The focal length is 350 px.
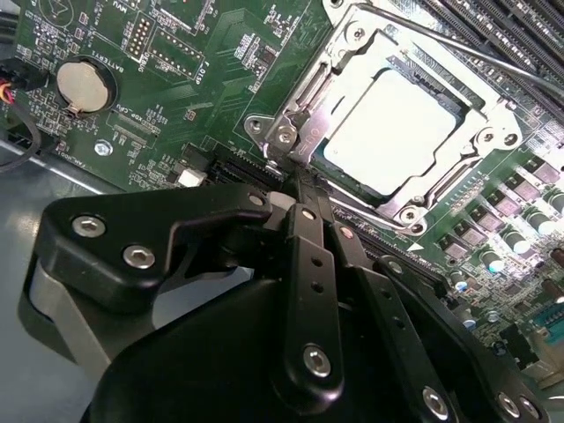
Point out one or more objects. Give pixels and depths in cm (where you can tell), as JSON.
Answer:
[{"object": "round coin battery", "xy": [82, 85], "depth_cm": 13.6}, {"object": "thin wire lever", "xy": [477, 55]}, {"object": "cpu cover", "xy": [352, 53], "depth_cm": 12.8}]

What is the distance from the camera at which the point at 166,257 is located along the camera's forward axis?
74mm

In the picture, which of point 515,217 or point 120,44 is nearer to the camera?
point 120,44

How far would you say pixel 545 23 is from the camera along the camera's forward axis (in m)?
0.124

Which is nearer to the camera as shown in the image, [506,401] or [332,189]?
[506,401]

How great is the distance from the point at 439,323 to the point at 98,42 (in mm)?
154

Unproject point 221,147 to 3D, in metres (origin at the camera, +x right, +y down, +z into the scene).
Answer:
(-0.026, -0.027, 0.153)

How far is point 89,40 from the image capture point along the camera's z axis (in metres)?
0.133

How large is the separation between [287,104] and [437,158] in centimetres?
6.7

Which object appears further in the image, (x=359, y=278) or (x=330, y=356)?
(x=359, y=278)

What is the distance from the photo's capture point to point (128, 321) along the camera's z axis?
69mm

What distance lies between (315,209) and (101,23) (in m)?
0.107

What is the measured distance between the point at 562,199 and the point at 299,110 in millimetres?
128

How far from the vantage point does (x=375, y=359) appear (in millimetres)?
76

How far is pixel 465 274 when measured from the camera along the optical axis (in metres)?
0.189

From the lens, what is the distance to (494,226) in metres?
0.163

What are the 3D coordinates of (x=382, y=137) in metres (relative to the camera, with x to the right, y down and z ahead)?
(0.042, -0.029, 0.142)

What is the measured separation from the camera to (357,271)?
3.92 inches
